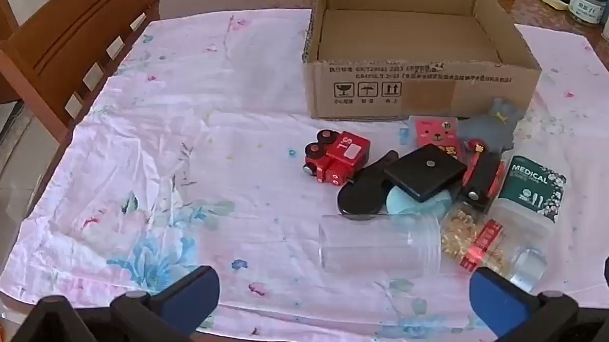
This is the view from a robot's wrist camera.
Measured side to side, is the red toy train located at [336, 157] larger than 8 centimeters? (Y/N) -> N
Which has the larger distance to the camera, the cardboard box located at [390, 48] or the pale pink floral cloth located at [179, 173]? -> cardboard box
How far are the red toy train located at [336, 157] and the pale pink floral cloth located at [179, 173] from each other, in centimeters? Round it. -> 16
